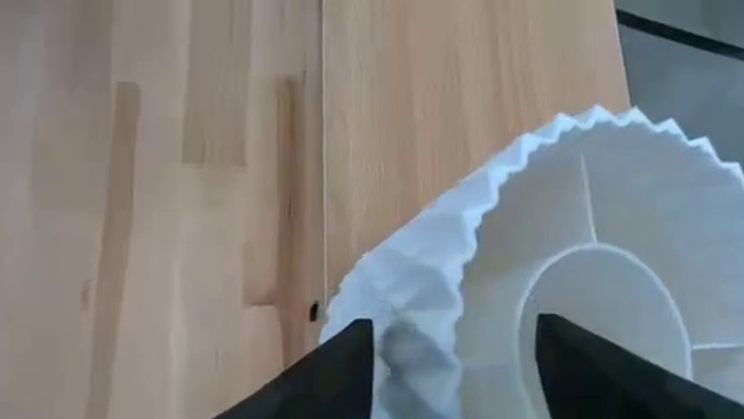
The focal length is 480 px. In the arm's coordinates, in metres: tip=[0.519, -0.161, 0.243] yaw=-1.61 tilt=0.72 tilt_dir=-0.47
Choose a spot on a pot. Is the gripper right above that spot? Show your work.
Pot: at (417, 371)
Going straight down, the gripper lands at: (307, 380)
Error right in the picture ≈ -0.012 m (as if seen from straight overhead; perspective puts the point's pixel right of the landing spot)
Error up in the picture ≈ -0.006 m
Picture right, in the arm's axes = (cos(yaw), sin(yaw)) = (cos(-1.61), sin(-1.61)) = (-0.039, -0.999)
Picture up, in the arm's axes = (-sin(yaw), cos(yaw)) = (0.999, -0.039)
Move = error right × picture right + error up × picture up = -0.012 × (-0.039, -0.999) + (-0.006) × (0.999, -0.039) = (-0.006, 0.012) m
Goal = tip + move = (0.519, -0.161) + (-0.006, 0.012) = (0.513, -0.149) m
Distance to move = √((-0.006)² + 0.012²) = 0.013 m
Lined up (within 0.02 m)? 0.013 < 0.02, so yes
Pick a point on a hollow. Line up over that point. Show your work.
Hollow: at (625, 313)
Going straight down, the gripper lands at: (307, 380)
Error right in the picture ≈ 0.083 m
Error up in the picture ≈ 0.017 m
Picture right, in the arm's axes = (cos(yaw), sin(yaw)) = (cos(-1.61), sin(-1.61)) = (-0.039, -0.999)
Picture up, in the arm's axes = (-sin(yaw), cos(yaw)) = (0.999, -0.039)
Move = error right × picture right + error up × picture up = 0.083 × (-0.039, -0.999) + 0.017 × (0.999, -0.039) = (0.014, -0.084) m
Goal = tip + move = (0.519, -0.161) + (0.014, -0.084) = (0.533, -0.245) m
Distance to move = √(0.014² + (-0.084)²) = 0.085 m
Lined up to begin with (within 0.02 m)? 0.085 ≥ 0.02, so no
